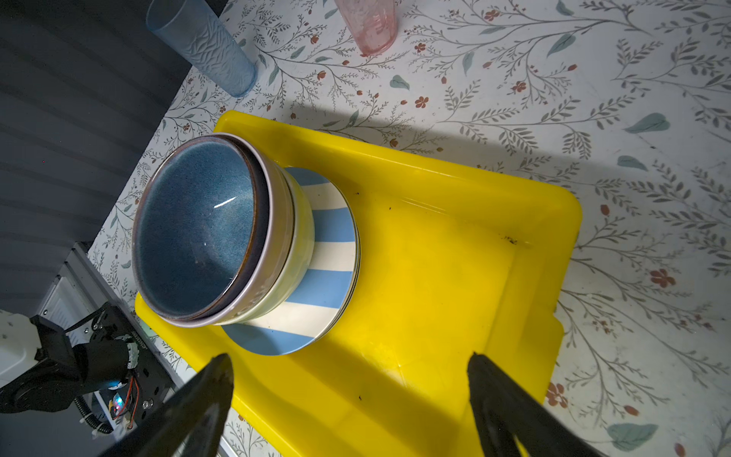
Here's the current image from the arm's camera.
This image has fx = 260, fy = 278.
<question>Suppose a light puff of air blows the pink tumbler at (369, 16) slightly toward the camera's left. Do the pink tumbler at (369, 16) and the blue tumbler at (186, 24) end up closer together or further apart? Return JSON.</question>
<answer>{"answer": "closer together"}</answer>
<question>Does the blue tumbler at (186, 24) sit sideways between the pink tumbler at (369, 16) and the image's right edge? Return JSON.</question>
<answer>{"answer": "no"}</answer>
